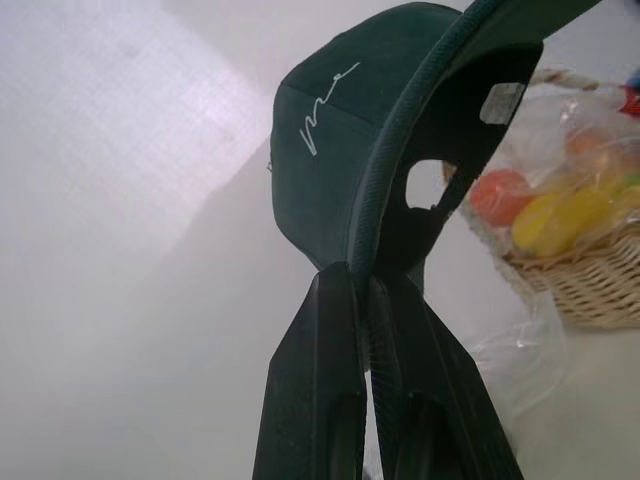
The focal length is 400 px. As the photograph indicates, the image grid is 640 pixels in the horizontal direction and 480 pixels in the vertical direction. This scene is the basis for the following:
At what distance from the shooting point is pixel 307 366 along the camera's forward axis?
6.3cm

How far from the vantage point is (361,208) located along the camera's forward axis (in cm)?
9.0

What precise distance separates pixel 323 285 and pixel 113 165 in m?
0.444

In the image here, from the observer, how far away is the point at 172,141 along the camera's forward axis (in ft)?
1.489

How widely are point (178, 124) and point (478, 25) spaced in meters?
0.429

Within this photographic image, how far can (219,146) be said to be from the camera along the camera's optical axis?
1.514 feet

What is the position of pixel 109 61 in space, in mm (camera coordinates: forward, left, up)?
(440, 237, 204)

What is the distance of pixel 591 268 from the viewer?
0.335 metres

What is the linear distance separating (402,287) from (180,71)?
0.460 meters

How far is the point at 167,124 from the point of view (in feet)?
1.485

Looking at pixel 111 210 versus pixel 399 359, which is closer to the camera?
pixel 399 359

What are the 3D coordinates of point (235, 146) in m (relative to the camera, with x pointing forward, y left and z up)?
(0.464, 0.098, 0.112)

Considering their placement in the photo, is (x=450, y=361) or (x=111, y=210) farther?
(x=111, y=210)

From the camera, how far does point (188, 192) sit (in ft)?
1.503

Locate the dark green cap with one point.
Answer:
(350, 141)

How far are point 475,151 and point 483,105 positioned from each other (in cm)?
2.0

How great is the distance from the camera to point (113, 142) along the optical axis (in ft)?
1.458

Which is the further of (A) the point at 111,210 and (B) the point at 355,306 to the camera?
(A) the point at 111,210
